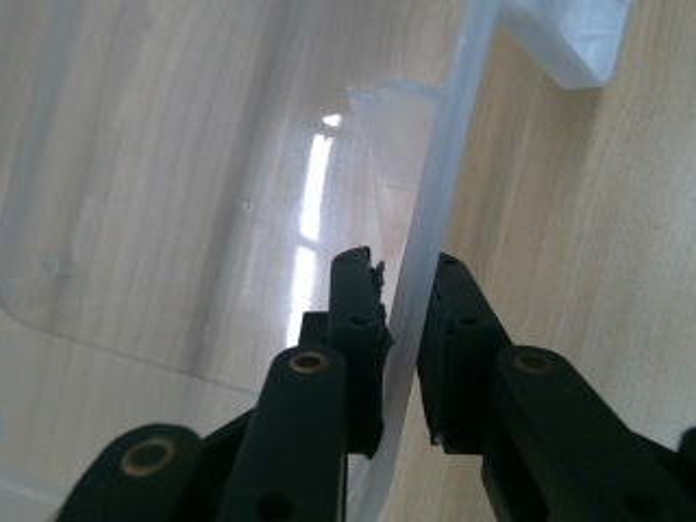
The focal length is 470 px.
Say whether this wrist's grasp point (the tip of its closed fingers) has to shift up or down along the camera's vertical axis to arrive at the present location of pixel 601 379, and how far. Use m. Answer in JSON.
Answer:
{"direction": "down", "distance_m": 0.036}

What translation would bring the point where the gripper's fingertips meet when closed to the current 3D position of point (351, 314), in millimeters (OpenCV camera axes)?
(-9, 2, -30)

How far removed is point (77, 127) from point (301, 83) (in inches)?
3.98

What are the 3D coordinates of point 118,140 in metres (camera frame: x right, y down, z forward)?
(-0.098, -0.052, 0.201)

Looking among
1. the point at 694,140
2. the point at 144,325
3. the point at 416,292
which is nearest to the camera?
the point at 416,292

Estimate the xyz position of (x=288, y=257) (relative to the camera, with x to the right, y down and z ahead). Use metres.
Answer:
(-0.024, -0.001, 0.189)

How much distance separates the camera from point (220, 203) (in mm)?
194

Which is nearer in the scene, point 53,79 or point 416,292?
point 416,292

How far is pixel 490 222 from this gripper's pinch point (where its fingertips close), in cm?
8.3

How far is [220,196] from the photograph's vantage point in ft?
0.636

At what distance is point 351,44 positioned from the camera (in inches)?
7.41

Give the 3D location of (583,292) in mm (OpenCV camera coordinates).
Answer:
(88, 12, 175)

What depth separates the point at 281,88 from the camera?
0.628 feet

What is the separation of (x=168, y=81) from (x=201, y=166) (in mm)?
40

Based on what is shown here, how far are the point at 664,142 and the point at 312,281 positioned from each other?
14.0 cm

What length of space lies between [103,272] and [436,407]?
0.169 m

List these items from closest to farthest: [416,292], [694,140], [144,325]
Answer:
[416,292]
[694,140]
[144,325]

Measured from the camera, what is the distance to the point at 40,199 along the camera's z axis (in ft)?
0.675

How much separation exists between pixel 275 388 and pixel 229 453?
11 mm

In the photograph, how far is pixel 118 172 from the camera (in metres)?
0.201

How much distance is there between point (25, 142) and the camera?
20.8 cm

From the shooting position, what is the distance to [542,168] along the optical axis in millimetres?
177

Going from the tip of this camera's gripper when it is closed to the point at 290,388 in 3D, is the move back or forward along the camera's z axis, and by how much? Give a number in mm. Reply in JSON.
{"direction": "back", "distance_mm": 46}

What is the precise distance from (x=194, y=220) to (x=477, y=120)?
4.72 inches

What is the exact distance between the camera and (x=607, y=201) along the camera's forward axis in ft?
0.570

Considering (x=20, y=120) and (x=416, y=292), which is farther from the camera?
(x=20, y=120)
